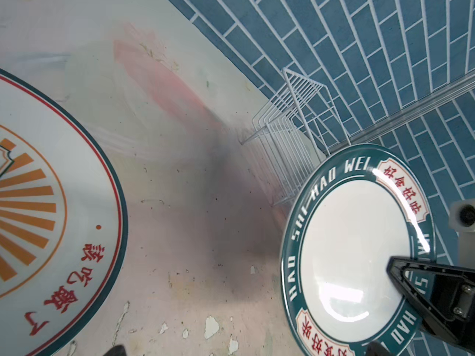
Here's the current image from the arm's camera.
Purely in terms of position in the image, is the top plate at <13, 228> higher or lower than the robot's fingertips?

Higher.

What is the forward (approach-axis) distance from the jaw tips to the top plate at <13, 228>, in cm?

7.3 cm.

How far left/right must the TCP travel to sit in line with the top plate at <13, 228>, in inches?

Left: 5.5 in.

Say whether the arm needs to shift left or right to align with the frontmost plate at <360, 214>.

Right.

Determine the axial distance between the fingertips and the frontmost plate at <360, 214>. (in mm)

124 mm.

